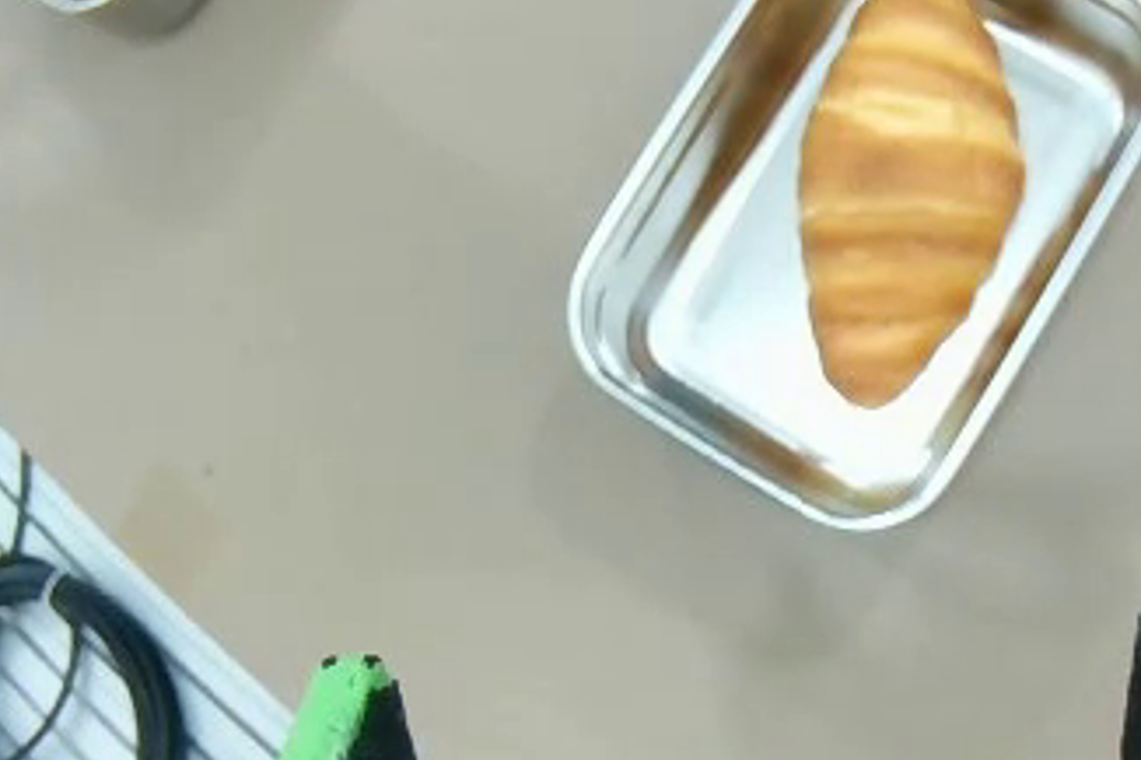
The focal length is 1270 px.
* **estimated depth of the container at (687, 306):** 43.0 centimeters
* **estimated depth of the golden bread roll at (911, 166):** 37.1 centimeters
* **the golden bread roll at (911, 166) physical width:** 6.8 centimeters
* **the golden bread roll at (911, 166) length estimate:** 12.5 centimeters
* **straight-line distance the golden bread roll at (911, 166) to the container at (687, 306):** 9.8 centimeters
